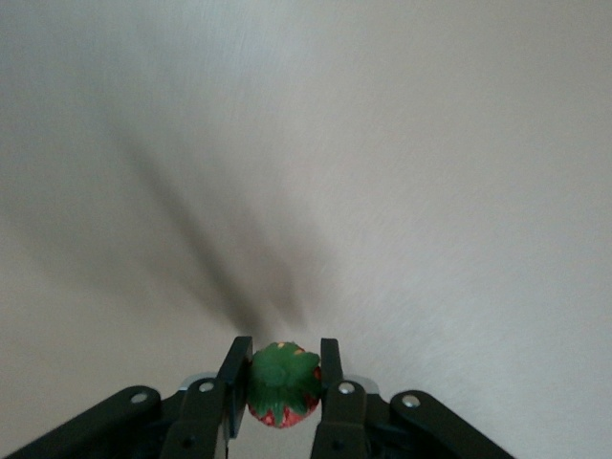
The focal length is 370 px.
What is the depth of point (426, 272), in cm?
18.7
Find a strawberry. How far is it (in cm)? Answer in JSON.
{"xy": [283, 384], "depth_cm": 12.6}
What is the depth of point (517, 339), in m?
0.194
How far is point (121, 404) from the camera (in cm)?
10.6
